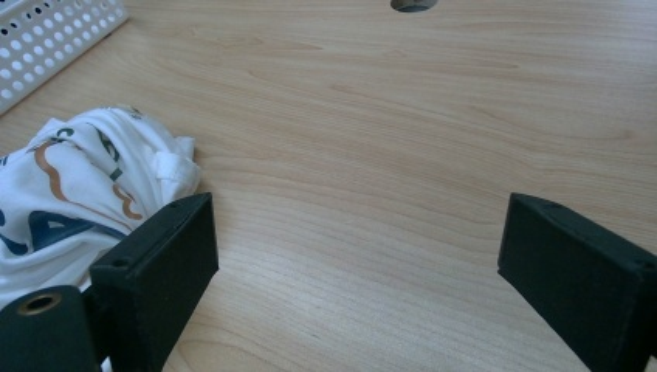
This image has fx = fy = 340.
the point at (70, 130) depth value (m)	0.187
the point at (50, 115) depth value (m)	0.341
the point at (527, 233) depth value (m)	0.085
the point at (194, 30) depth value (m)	0.397
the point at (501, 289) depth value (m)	0.173
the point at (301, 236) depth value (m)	0.210
